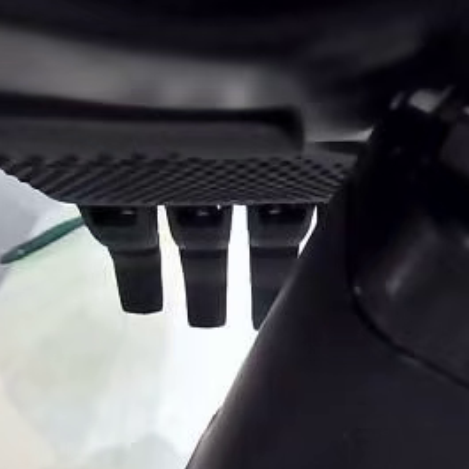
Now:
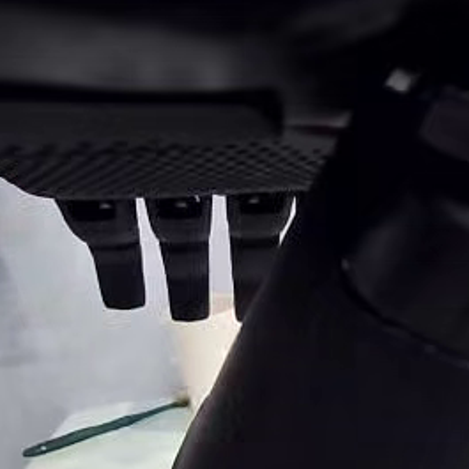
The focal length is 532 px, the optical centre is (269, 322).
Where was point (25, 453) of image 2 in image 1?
[2, 260]
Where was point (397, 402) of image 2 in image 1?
on the gripper
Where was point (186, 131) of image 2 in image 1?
on the gripper
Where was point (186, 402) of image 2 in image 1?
hidden
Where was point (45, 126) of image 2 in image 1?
on the gripper
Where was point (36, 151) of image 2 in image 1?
on the gripper
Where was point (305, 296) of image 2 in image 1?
on the gripper
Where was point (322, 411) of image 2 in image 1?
on the gripper
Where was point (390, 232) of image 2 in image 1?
on the gripper
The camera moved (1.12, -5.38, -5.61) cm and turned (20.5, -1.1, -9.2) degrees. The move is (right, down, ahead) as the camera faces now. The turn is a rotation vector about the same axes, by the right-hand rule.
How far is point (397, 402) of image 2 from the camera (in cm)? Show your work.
Match in image 1: it moves with the camera, so can't triangulate
Estimated depth ~ 6.1 cm
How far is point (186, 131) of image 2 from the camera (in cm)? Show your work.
Match in image 1: it moves with the camera, so can't triangulate
Estimated depth ~ 6.3 cm
